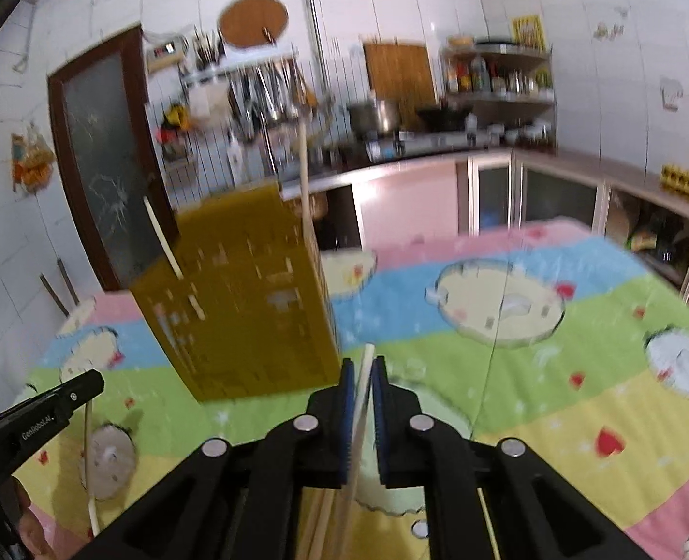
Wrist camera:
direct distance pixel (487, 395)–pixel (114, 323) (centimeters):
54.7
line length pixel (568, 79) to pixel (166, 415) (centimeters):
220.3
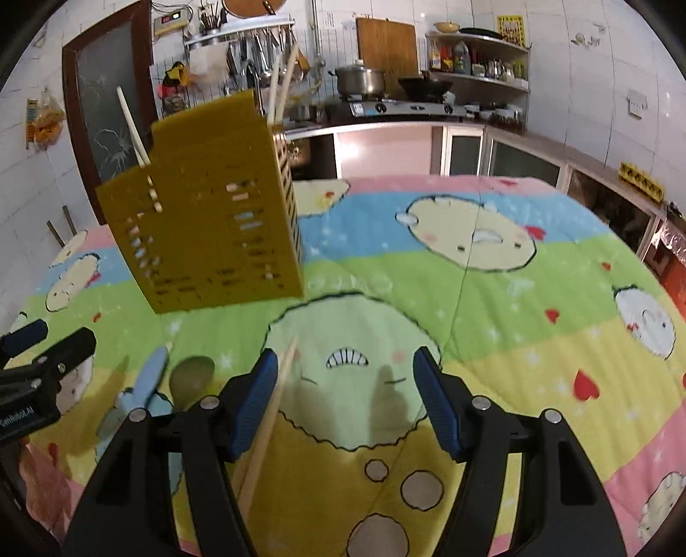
direct distance pixel (247, 442)–pixel (367, 256) (centimeters):
18.9
line length pixel (394, 322) to pixel (240, 270) (centimeters):
11.8
